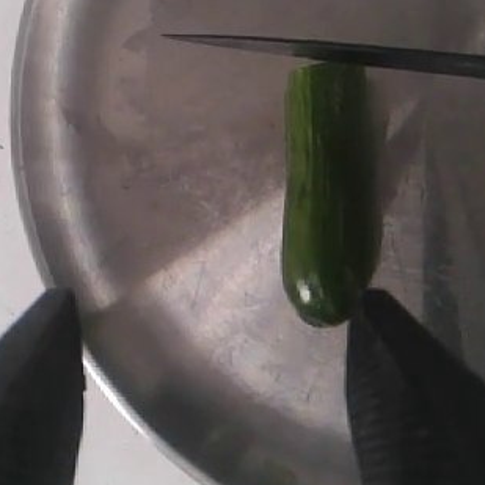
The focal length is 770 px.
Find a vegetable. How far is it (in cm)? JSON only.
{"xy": [330, 201], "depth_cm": 21.1}
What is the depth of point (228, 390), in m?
0.233
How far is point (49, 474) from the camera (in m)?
0.099
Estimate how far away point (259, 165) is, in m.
0.242
